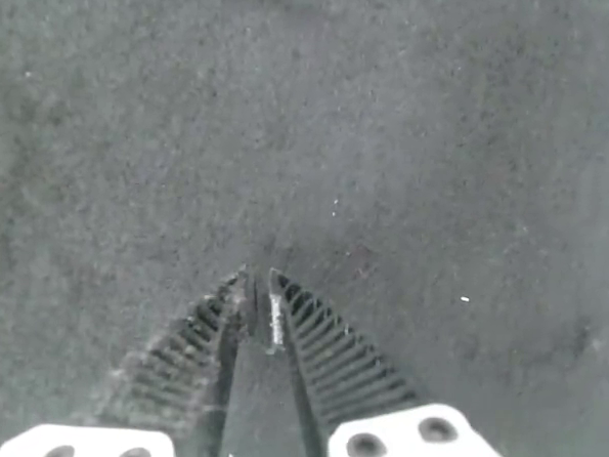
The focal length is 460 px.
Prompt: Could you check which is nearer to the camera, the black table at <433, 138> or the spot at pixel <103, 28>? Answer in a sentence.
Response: Looking at the black table at <433, 138> and the spot at pixel <103, 28>, the camera sits closer to the spot at pixel <103, 28>.

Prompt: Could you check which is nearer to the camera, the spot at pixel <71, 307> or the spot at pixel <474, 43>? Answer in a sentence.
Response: Looking at the spot at pixel <71, 307> and the spot at pixel <474, 43>, the camera sits closer to the spot at pixel <71, 307>.

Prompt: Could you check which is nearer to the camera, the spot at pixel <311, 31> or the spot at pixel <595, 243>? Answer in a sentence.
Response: Looking at the spot at pixel <311, 31> and the spot at pixel <595, 243>, the camera sits closer to the spot at pixel <311, 31>.

